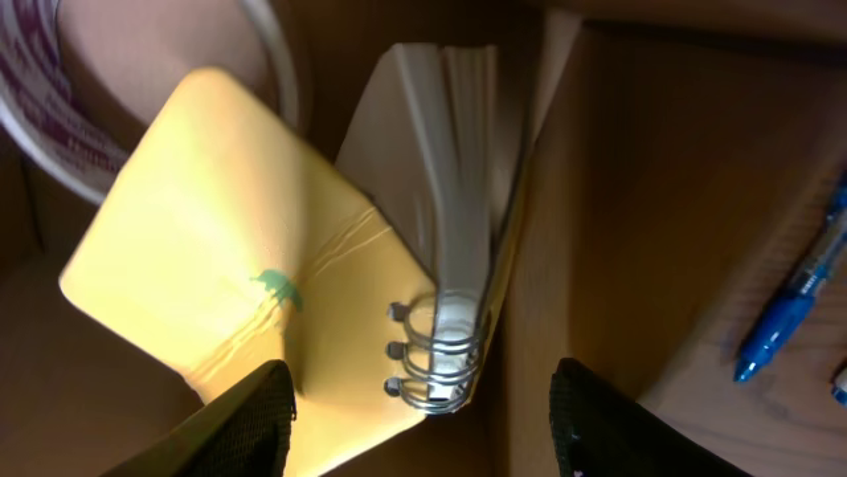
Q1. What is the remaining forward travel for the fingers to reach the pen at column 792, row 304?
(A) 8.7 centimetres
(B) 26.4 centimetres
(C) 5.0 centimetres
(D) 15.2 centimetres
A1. A

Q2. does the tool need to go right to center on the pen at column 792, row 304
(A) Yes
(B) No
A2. A

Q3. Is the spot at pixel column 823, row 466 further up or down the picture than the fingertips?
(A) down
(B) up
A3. A

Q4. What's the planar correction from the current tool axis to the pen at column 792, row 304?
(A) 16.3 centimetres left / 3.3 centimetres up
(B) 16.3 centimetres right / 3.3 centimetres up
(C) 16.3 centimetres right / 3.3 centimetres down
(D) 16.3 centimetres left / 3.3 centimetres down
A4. C

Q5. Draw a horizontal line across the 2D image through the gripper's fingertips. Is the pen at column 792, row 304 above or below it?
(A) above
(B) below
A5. A

